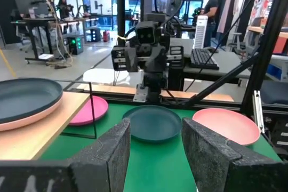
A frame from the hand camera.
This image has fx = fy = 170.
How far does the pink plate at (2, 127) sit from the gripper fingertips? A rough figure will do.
Estimated at 30 centimeters.
